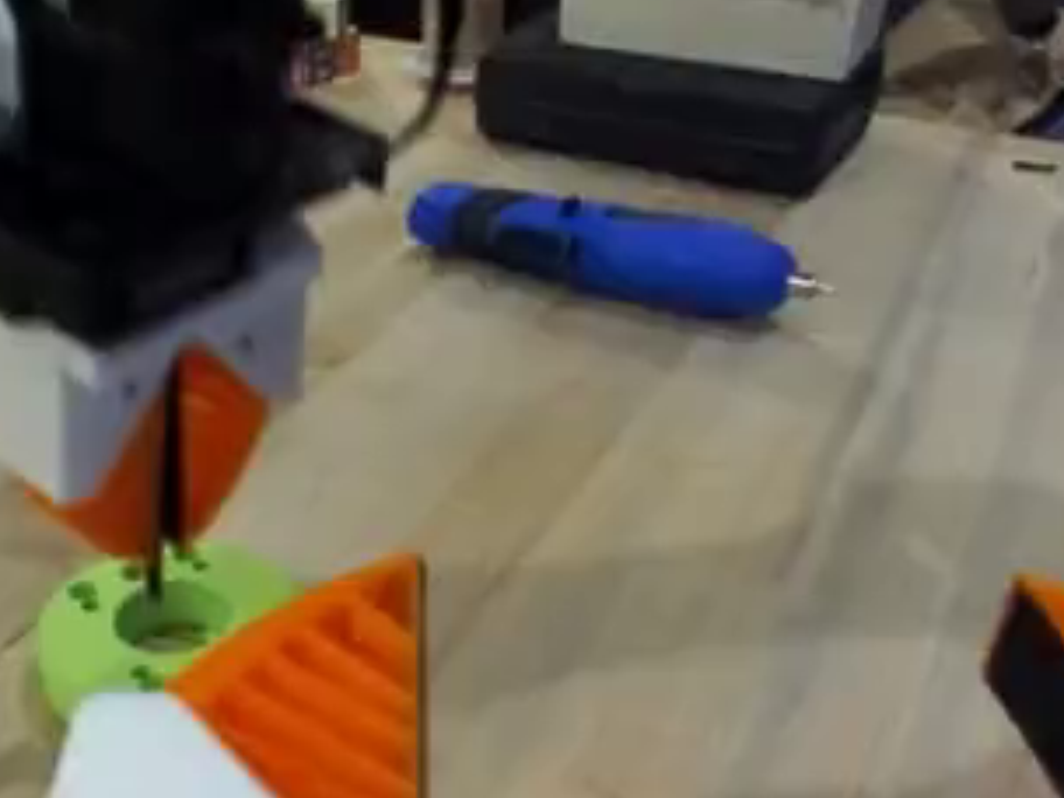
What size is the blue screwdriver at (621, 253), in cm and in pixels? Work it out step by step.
Real size: about 22.6 cm
Edges: (407, 218), (829, 288)
Apparent size = sqrt((829 - 407)^2 + (288 - 218)^2) = 428 px
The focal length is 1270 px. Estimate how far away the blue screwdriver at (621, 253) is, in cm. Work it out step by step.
Distance from the camera = focal length * real size / apparent size = 1270 * 22.6 / 428 = 67.1 cm
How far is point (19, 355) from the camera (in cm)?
28.7
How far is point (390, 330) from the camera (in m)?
0.631
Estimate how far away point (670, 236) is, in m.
0.631
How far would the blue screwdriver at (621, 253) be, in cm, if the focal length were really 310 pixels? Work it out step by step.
Distance from the camera = focal length * real size / apparent size = 310 * 22.6 / 428 = 16.4 cm
